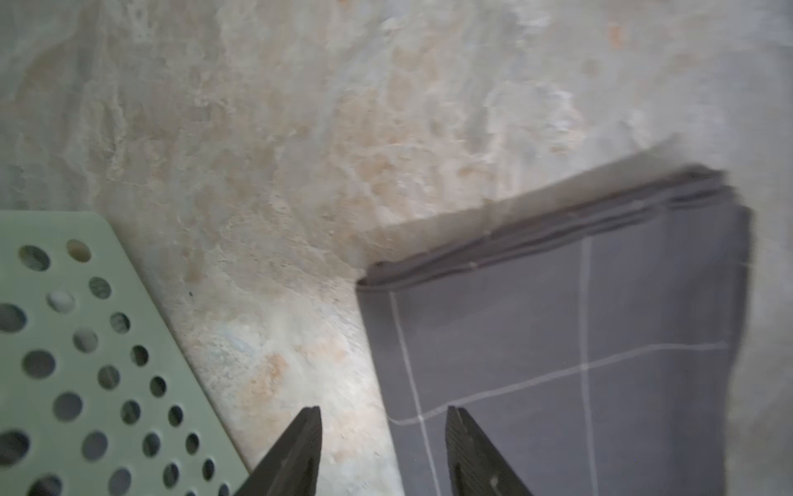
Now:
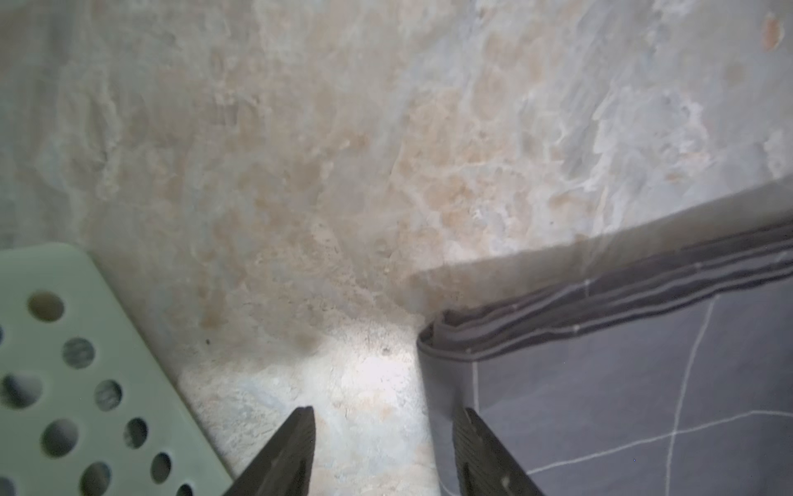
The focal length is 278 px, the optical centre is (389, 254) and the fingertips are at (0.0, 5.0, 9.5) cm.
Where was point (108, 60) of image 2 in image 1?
[118, 78]
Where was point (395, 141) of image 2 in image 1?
[330, 129]
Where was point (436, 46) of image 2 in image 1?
[355, 58]
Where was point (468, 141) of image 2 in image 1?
[387, 127]
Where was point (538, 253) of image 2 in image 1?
[454, 215]
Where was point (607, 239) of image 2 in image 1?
[510, 202]
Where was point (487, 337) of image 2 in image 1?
[404, 274]
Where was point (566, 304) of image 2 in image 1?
[469, 248]
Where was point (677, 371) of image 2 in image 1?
[576, 310]
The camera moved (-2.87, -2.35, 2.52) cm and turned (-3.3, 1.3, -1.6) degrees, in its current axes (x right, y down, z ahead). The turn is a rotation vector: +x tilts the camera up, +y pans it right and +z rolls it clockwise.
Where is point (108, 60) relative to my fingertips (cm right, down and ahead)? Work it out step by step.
In image 1: (118, 78)
Lens distortion: small, but non-square pixels can throw off triangulation
Depth ≈ 8.0 cm
Right of the camera ≈ -8.1 cm
Down from the camera ≈ -5.3 cm
Offset = (right, down, depth) - fingertips = (-8.1, -5.3, 8.0) - (0.0, 5.0, 9.5) = (-8.1, -10.3, -1.5) cm
If I closed now, would that point be between the fingertips? no
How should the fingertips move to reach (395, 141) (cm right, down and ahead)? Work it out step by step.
In image 1: (330, 129)
Lens distortion: small
Without the rotation = (330, 129) rotated by (3.3, -1.3, 1.6) degrees = (325, 107)
Parallax in x = 325 - 395 = -70 px
Pixels from centre = 325 - 389 = -64 px
Depth = (focal length * move right - pixels from centre * move ahead) / parallax = (278 * (-2.87) - (-64) * 2.52) / (-70) = (-797.86 - (-161.28)) / (-70) = -636.58 / (-70) = 9.1 cm
Right of the camera ≈ 0.2 cm
Down from the camera ≈ -3.4 cm
Offset = (right, down, depth) - fingertips = (0.2, -3.4, 9.1) - (0.0, 5.0, 9.5) = (0.2, -8.4, -0.4) cm
If I closed now, would that point be between the fingertips? no
